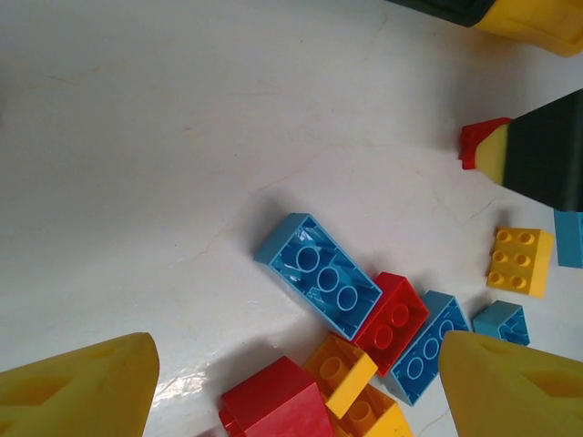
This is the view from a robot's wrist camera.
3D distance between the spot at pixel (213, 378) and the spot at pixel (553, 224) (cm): 32
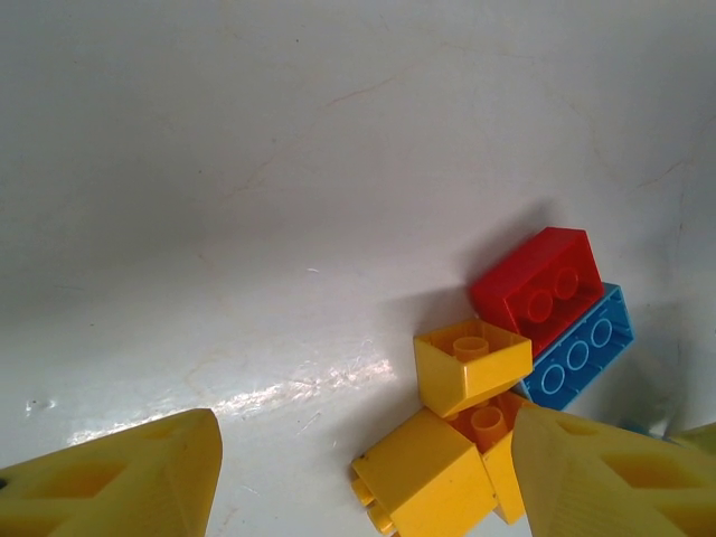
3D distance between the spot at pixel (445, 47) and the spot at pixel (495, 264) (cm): 9
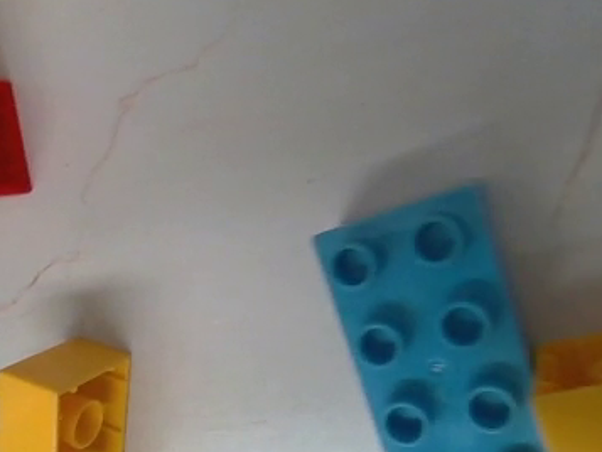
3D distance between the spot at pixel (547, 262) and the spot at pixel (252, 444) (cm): 8
